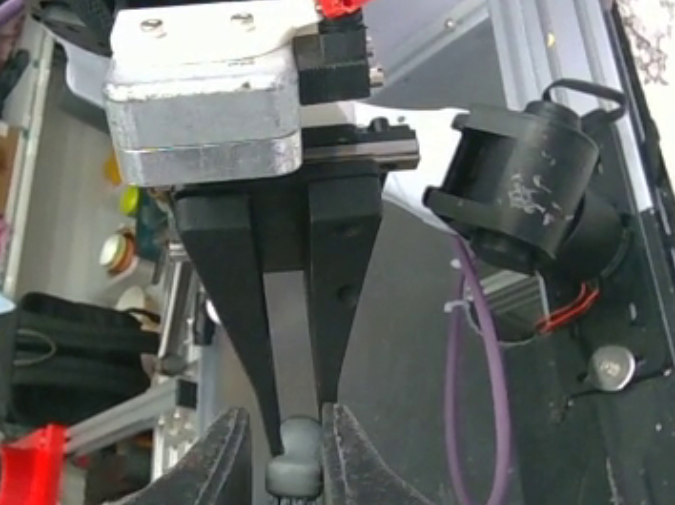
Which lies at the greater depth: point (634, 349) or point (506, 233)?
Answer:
point (634, 349)
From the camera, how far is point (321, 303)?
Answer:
around 24.5 cm
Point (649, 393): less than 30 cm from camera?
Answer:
no
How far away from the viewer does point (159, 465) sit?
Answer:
around 79.6 cm
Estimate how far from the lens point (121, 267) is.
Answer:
around 235.8 cm
